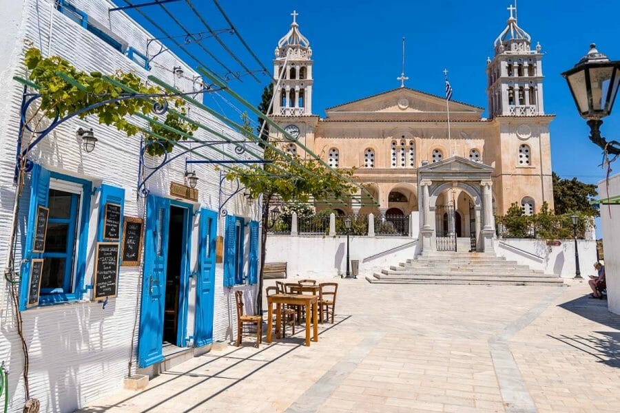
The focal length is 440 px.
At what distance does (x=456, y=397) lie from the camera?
4719mm

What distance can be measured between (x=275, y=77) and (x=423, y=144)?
12929mm

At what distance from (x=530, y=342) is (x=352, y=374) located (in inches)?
154

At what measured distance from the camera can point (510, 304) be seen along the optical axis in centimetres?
1254

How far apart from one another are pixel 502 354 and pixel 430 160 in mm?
29002

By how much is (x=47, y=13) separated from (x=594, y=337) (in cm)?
963

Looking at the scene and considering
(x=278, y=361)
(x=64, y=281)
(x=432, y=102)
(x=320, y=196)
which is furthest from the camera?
(x=432, y=102)

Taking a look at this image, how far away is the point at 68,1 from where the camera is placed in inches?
247

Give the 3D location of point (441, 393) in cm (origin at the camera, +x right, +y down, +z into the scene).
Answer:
(146, 208, 485)

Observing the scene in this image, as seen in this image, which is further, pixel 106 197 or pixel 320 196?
pixel 320 196

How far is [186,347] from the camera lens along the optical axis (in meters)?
6.07

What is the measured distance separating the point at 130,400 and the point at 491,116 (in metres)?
37.7

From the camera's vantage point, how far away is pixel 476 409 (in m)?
4.36

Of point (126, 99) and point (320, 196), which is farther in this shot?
point (320, 196)

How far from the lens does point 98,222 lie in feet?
14.0

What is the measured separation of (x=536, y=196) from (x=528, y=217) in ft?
34.8

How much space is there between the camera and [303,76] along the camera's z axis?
3575 cm

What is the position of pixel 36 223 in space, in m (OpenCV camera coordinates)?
(-2.18, 0.13, 3.47)

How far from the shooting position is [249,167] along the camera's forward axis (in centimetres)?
758

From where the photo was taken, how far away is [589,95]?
3727mm

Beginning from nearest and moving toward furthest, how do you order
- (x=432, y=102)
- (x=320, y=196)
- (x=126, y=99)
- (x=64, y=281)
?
(x=126, y=99) < (x=64, y=281) < (x=320, y=196) < (x=432, y=102)

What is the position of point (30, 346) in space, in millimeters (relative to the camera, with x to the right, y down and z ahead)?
(-2239, 1124, 3488)

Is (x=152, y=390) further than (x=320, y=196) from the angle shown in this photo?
No
